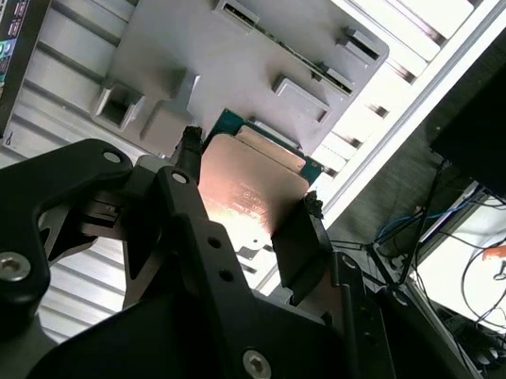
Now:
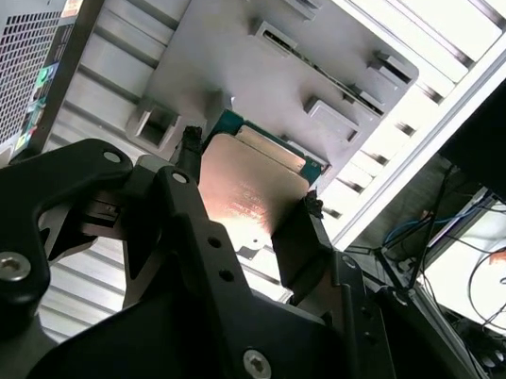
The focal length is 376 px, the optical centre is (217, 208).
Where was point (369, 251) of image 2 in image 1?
[361, 246]
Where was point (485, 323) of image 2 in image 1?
[479, 320]
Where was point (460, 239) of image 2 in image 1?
[452, 235]
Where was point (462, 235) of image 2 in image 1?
[454, 230]
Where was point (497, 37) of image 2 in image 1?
[469, 13]
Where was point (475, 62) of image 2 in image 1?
[447, 40]
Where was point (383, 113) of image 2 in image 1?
[352, 92]
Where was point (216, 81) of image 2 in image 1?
[181, 59]
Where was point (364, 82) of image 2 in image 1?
[332, 59]
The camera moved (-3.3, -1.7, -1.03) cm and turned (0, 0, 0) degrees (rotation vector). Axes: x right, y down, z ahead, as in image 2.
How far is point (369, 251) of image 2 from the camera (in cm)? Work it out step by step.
Same point in image 1: (361, 246)
Lens distortion: small
Corrected for the turn = (361, 246) rotated by (0, 0, 0) degrees = (361, 246)
Parallax in x = 361 - 369 = -8 px, too small to triangulate
Depth by eye: about 138.8 cm
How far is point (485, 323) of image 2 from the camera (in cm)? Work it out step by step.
Same point in image 1: (479, 320)
Lens distortion: small
Corrected for the turn = (479, 320) rotated by (0, 0, 0) degrees = (479, 320)
Parallax in x = 479 - 485 = -6 px, too small to triangulate
Depth by eye: about 155.5 cm
